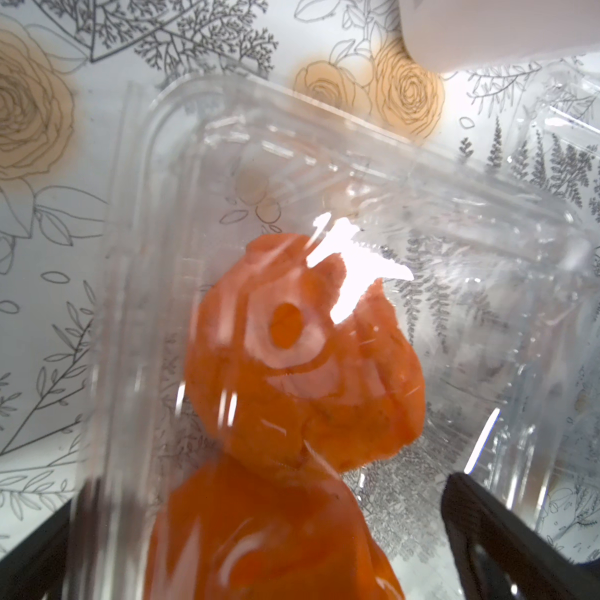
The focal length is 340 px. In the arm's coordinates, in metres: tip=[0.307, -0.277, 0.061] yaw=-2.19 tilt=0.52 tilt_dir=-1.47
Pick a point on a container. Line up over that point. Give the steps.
Container: pixel (245, 163)
Spot straight below the gripper: (233, 419)
Error right in the picture ~ 0.005 m
Error up in the picture ~ 0.091 m
Picture right, in the arm's axes = (cos(yaw), sin(yaw)) = (cos(-2.19), sin(-2.19)) = (-0.580, -0.814)
Picture up, in the arm's axes = (-sin(yaw), cos(yaw)) = (0.814, -0.580)
Move = error right * picture right + error up * picture up = 0.005 * (-0.580, -0.814) + 0.091 * (0.814, -0.580) = (0.071, -0.057) m
New position = tip + move = (0.307, -0.277) + (0.071, -0.057) = (0.378, -0.334) m
Distance to move = sqrt(0.071**2 + (-0.057)**2) = 0.091 m
Lined up before moving (within 0.02 m)? 0.091 >= 0.02, so no
